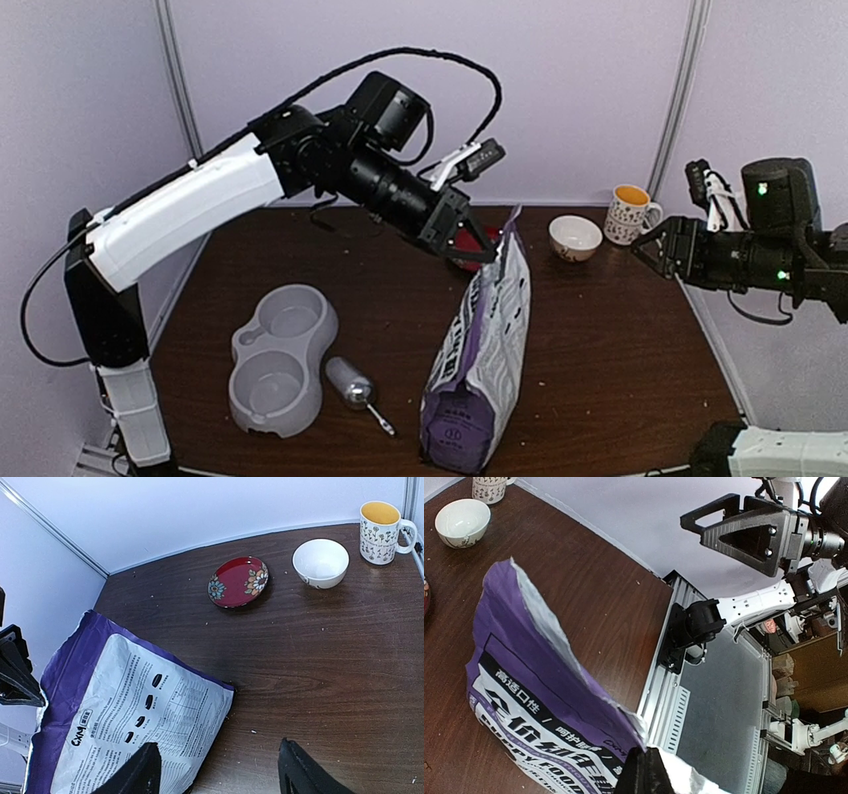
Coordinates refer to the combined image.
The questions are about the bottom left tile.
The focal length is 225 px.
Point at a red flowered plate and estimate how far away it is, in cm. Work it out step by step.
Pixel: (238, 581)
Edge pixels: (208, 597), (267, 567)
Apparent size = sqrt((267 - 208)^2 + (597 - 567)^2) = 66 px
Real size: about 16.0 cm
Depth = focal length * real size / apparent size = 225 * 16.0 / 66 = 54.5 cm
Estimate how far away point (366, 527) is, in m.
0.341
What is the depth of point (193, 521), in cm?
64.0
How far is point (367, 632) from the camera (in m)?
0.357
